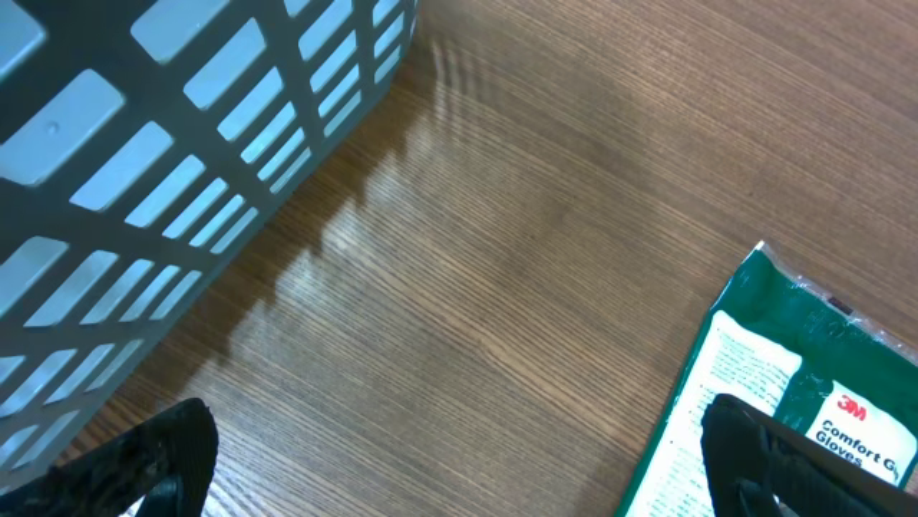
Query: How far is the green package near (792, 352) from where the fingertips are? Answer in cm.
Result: 24.6cm
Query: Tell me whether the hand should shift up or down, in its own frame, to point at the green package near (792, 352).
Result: down
